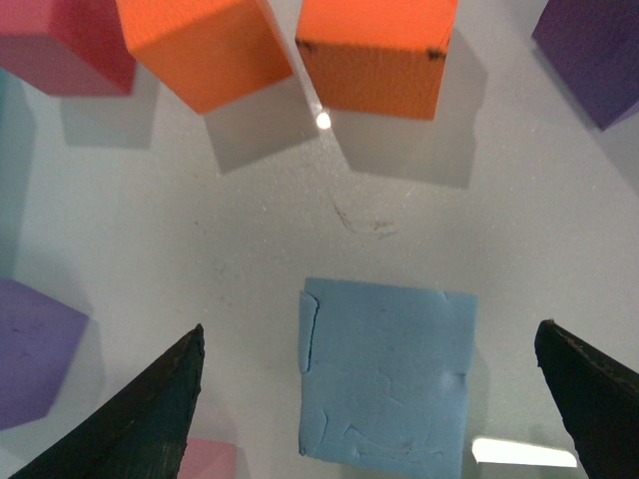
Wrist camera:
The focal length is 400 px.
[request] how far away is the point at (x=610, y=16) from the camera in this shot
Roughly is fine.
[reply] 0.15 meters
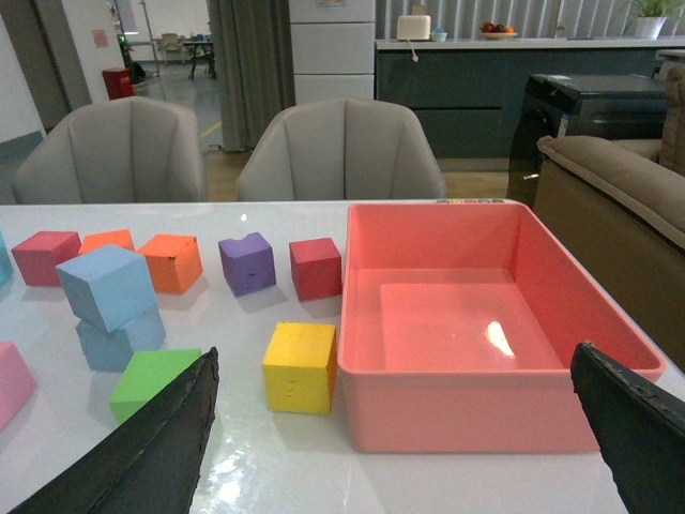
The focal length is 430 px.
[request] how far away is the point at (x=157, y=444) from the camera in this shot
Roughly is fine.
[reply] 0.07 meters
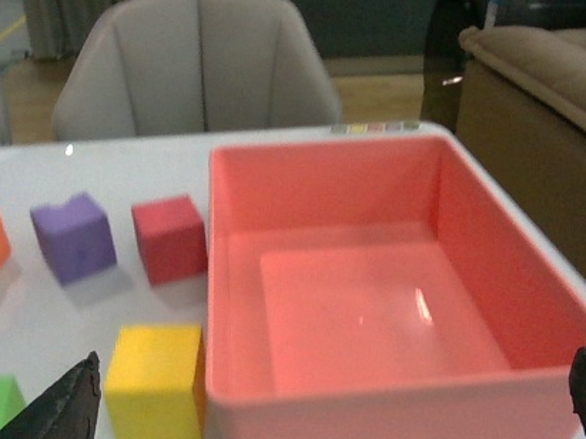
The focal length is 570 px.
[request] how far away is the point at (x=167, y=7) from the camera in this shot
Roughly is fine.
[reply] 1.01 meters
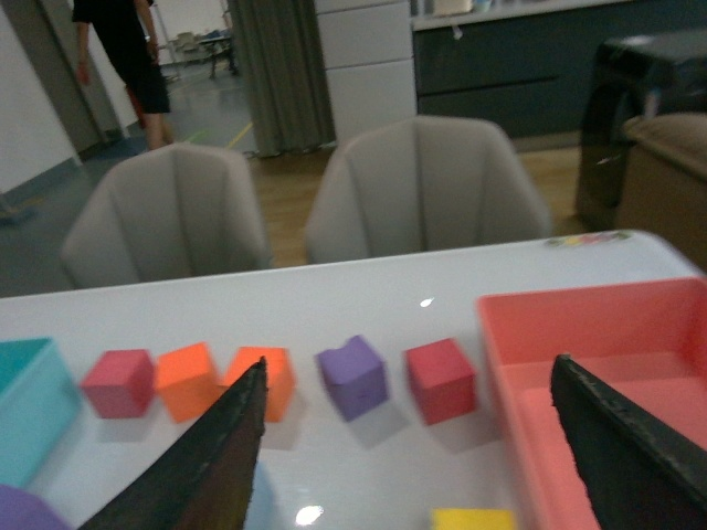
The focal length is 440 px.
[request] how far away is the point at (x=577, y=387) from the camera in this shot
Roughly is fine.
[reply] 0.09 meters
